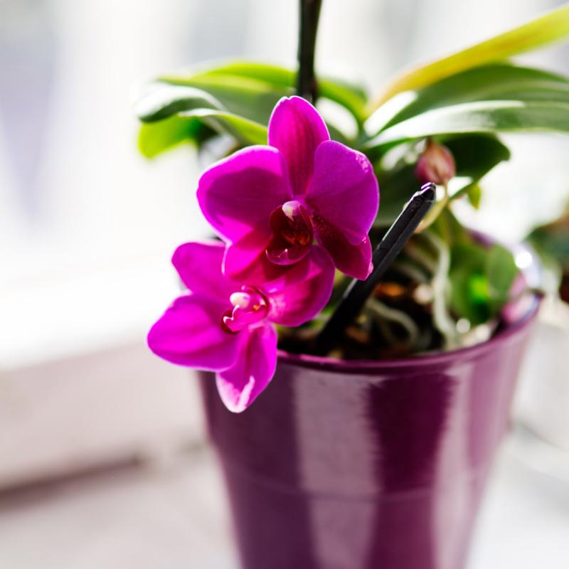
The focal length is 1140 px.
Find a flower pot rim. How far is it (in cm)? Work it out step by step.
Pixel: (417, 358)
Opposite edges: (280, 360), (534, 318)
Size in pixels = sqrt((534 - 280)^2 + (360 - 318)^2) = 257 px
Real size ≈ 9.6 cm
Distance from the camera = focal length * real size / size in pixels = 1140 * 9.6 / 257 = 42.6 cm
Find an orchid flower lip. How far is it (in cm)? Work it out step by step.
Pixel: (245, 310)
Opposite edges: (223, 330), (262, 294)
Size in pixels = sqrt((262 - 223)^2 + (330 - 294)^2) = 53 px
Real size ≈ 1.8 cm
Distance from the camera = focal length * real size / size in pixels = 1140 * 1.8 / 53 = 38.7 cm
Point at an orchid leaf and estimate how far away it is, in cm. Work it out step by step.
Pixel: (264, 88)
Opposite edges: (161, 78), (365, 98)
Size in pixels = sqrt((365 - 161)^2 + (98 - 78)^2) = 205 px
Real size ≈ 9.0 cm
Distance from the camera = focal length * real size / size in pixels = 1140 * 9.0 / 205 = 50.0 cm
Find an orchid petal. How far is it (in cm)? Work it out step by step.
Pixel: (343, 190)
Opposite edges: (330, 140), (358, 243)
Size in pixels = sqrt((358 - 330)^2 + (243 - 140)^2) = 107 px
Real size ≈ 3.4 cm
Distance from the camera = focal length * real size / size in pixels = 1140 * 3.4 / 107 = 36.2 cm
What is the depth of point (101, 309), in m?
0.677
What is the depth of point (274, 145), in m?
0.369
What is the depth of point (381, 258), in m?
0.390
